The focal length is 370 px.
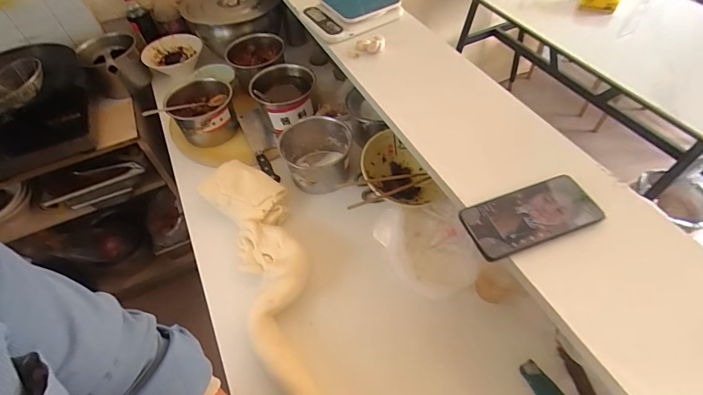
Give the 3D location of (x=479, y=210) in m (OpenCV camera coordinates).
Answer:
(0.162, 0.016, 0.464)

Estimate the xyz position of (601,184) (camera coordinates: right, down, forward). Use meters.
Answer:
(0.334, -0.017, 0.488)

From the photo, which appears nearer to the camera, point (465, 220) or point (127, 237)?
point (465, 220)

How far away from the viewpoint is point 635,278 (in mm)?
453

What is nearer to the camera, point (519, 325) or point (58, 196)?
point (519, 325)

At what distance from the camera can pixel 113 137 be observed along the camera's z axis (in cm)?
100.8

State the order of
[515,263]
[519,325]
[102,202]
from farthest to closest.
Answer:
[102,202], [519,325], [515,263]

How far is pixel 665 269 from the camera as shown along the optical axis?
44.0cm

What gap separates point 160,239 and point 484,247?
1.160 metres

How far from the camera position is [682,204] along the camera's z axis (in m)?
1.178

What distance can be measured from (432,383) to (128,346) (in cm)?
50.2

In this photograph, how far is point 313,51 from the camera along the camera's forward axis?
1.074 meters

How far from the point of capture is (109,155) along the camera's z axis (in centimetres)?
97.6

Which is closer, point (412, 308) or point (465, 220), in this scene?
point (465, 220)

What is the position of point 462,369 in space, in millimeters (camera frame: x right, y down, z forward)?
(189, 293, 625)

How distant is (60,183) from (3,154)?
0.144 meters

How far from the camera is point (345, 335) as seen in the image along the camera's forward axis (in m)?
0.661

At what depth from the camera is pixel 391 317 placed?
2.169 ft

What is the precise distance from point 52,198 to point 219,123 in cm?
49.3

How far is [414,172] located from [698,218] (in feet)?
3.367

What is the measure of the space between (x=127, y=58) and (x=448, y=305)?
1040 millimetres

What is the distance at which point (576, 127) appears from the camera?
171.7cm

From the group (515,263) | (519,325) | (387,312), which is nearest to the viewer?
(515,263)
